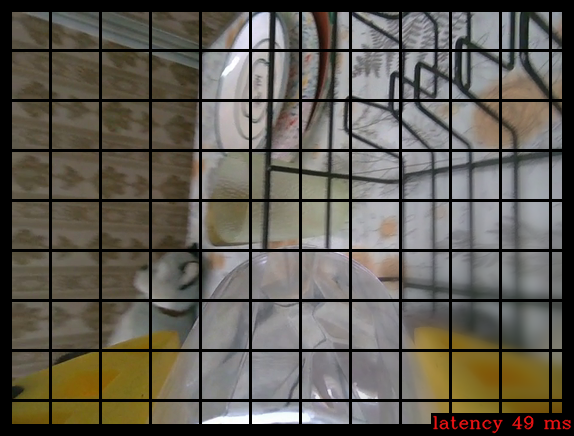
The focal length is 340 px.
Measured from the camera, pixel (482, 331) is 21.8 cm away.
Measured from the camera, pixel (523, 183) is 20.4 cm away.
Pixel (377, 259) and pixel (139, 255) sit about 61.6 cm from each other.
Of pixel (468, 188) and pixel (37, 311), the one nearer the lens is pixel (468, 188).
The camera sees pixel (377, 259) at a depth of 29.5 cm.
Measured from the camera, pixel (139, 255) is 74.9 cm away.
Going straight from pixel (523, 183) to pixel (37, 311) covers 80.3 cm.
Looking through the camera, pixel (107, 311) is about 71.7 cm away.
